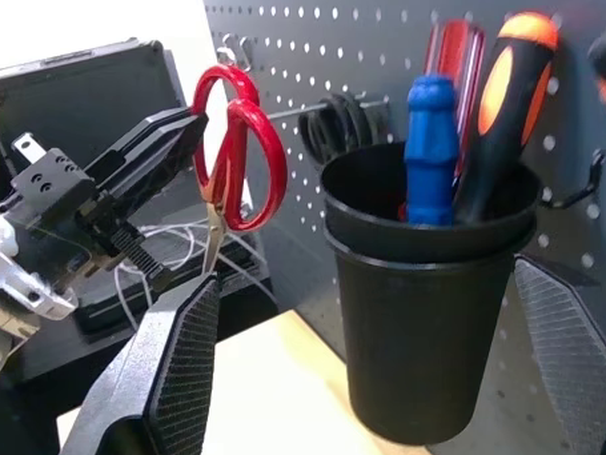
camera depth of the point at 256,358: 56 centimetres.
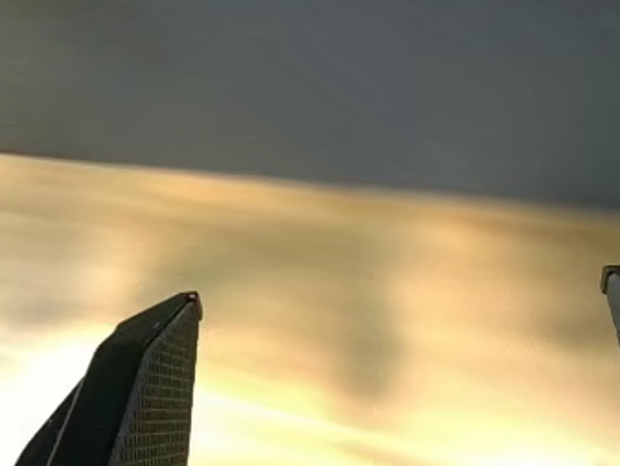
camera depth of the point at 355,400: 22 centimetres.
